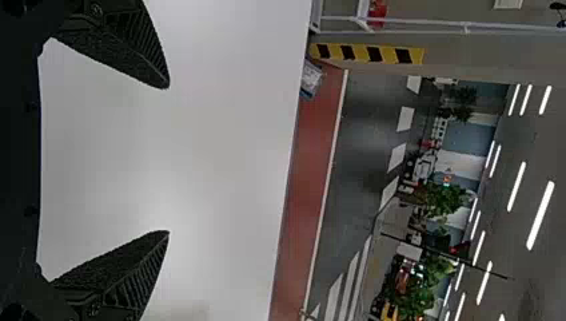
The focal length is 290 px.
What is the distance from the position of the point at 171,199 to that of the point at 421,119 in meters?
10.11

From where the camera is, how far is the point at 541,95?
22.590ft

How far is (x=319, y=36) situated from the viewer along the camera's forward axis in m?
2.11

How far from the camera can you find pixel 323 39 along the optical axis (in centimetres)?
210.1

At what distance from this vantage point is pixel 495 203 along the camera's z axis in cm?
831.8

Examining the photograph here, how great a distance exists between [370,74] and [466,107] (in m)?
9.65

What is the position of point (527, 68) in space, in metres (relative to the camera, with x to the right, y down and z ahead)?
(1.356, -0.501, 1.585)

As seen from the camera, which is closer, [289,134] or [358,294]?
[289,134]

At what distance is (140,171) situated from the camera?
0.31 meters

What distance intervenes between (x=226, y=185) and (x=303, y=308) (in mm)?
3490

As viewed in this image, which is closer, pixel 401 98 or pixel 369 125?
pixel 369 125

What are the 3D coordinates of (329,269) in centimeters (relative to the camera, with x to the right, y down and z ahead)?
(65.5, 156.9, 411.4)

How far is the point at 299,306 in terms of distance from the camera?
3.39 m

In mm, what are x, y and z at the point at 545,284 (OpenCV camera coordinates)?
(3831, 1823, 4194)

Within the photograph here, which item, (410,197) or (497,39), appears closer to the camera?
(497,39)

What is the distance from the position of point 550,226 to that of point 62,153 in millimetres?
6260

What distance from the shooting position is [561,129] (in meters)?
5.19

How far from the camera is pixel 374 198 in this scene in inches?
228.31

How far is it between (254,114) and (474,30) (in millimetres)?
1650

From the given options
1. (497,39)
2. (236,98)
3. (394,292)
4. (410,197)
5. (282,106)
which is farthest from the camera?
(394,292)

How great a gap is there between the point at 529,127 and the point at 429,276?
18.912 feet

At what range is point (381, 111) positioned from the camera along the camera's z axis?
4.68 meters

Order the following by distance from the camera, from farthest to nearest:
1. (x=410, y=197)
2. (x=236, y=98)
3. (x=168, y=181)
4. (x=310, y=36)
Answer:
1. (x=410, y=197)
2. (x=310, y=36)
3. (x=236, y=98)
4. (x=168, y=181)
